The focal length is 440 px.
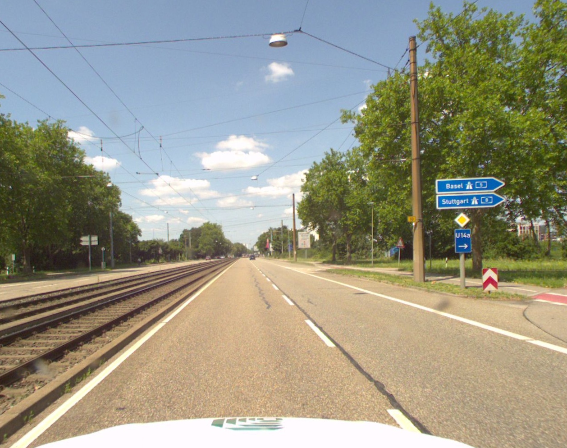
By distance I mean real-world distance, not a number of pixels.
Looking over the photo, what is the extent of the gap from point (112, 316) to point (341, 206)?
4347 cm

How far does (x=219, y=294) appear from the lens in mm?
16354

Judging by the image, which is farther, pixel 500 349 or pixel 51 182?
pixel 51 182

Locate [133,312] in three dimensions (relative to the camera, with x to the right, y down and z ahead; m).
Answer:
(-4.17, 2.40, 11.50)

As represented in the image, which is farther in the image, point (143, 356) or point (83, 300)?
point (83, 300)

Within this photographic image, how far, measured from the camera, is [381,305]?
12909 millimetres

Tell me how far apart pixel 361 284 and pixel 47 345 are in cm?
1667

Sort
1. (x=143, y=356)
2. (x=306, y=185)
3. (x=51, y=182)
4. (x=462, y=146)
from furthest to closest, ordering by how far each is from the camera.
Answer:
1. (x=306, y=185)
2. (x=51, y=182)
3. (x=462, y=146)
4. (x=143, y=356)

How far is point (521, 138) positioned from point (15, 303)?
75.5 ft

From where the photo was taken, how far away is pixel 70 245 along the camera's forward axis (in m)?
71.8

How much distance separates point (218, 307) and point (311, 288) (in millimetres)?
7462

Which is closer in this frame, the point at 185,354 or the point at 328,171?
the point at 185,354

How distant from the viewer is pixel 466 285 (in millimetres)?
18747

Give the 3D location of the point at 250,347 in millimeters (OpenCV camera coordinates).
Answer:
(-574, 1995, 7013)

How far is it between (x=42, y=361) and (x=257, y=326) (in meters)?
4.22

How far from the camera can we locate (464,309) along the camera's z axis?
1202cm

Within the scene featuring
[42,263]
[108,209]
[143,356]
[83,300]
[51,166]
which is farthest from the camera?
[108,209]

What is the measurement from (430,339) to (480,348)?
87 centimetres

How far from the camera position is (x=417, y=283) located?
19934 mm

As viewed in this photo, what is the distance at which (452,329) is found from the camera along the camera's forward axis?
8.98m

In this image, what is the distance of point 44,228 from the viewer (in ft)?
139

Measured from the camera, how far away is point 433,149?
77.1ft

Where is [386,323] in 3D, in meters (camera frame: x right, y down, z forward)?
(2.17, 2.15, 9.61)
